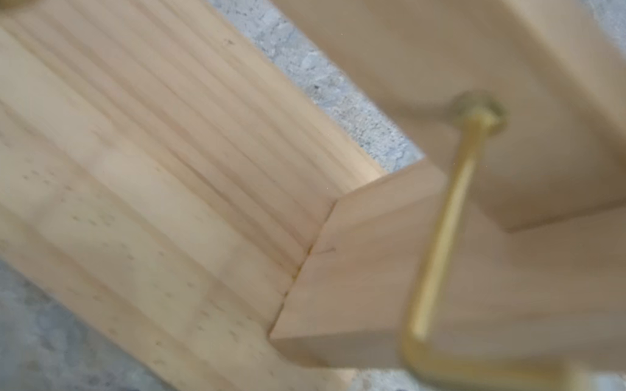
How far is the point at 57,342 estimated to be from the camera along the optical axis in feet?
0.31

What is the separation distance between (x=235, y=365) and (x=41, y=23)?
106mm

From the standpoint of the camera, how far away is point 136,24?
0.12m

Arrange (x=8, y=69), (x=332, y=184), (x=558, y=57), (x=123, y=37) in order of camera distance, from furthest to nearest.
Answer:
(x=332, y=184)
(x=123, y=37)
(x=8, y=69)
(x=558, y=57)

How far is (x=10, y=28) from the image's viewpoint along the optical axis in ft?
0.34

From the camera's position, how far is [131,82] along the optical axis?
0.12 metres

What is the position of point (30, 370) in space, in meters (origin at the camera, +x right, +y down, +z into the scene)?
(-0.065, 0.038, 0.089)

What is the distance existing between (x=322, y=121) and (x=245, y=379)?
0.281 feet

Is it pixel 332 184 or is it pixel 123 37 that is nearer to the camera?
pixel 123 37

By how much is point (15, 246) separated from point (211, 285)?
0.05m

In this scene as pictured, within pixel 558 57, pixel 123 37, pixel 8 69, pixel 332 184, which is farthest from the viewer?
pixel 332 184

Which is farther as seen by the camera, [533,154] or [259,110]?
[259,110]

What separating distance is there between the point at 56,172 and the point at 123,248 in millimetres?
25

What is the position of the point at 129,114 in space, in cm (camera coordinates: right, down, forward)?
(-5.4, -2.2, 11.4)

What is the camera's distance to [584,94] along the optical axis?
0.05 meters

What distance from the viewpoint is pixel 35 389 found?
89 millimetres

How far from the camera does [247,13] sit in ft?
0.50

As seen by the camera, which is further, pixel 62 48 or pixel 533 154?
pixel 62 48

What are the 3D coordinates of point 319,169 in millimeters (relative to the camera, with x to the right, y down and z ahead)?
(1, -9, 144)

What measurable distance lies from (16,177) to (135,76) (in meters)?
0.04

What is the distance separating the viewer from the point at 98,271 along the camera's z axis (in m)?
0.10

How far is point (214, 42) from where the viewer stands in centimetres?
13.8

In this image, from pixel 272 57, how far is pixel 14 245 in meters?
0.10
